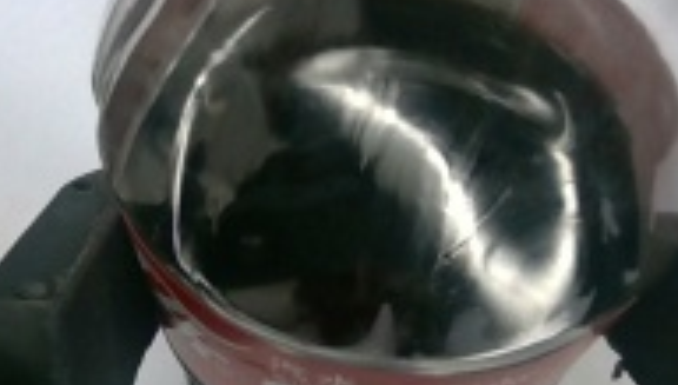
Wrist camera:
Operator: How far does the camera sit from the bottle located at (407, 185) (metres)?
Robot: 0.07 metres.
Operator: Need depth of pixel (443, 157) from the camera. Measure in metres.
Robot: 0.07 metres.
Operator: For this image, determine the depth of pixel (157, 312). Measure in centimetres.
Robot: 10 centimetres.
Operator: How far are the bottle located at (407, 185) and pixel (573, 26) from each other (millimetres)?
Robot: 22 millimetres.
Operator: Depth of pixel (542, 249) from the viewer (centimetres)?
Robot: 7 centimetres.
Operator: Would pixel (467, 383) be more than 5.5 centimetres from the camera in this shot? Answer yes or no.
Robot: Yes.
